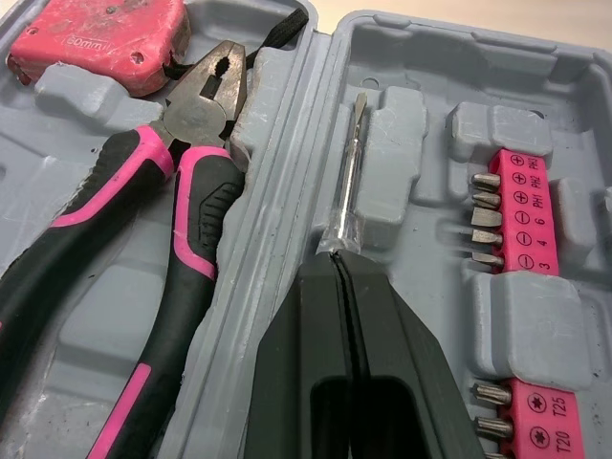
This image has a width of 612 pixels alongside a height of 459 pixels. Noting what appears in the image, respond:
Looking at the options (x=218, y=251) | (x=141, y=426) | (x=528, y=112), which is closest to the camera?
(x=141, y=426)

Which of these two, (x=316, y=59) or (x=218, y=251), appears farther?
(x=316, y=59)

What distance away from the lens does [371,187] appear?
126 mm

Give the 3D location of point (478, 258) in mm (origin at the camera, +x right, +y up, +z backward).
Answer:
(55, -9, -119)

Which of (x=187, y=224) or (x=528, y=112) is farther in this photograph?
(x=528, y=112)

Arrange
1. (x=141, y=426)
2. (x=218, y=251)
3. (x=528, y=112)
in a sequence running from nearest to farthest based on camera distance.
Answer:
(x=141, y=426) < (x=218, y=251) < (x=528, y=112)

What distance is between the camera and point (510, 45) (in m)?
0.157

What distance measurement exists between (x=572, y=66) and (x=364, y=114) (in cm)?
9.4

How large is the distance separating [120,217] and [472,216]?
11.6 cm

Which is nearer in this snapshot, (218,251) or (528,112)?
(218,251)

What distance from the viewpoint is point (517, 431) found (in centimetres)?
9.3

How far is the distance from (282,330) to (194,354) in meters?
0.042

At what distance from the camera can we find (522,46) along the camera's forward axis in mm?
156

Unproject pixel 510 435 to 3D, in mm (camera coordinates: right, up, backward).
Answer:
(52, -52, -95)

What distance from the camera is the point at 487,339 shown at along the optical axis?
0.345 feet

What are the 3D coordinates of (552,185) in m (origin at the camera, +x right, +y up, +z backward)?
(0.089, 0.016, -0.134)

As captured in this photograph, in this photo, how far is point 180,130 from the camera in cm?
13.3

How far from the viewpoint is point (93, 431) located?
9.5cm

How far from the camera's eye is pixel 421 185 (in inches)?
5.22

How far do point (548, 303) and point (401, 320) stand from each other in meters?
0.066

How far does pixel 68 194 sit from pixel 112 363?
0.192 feet

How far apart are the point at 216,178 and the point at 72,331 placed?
0.201ft

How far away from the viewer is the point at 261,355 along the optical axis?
0.064m
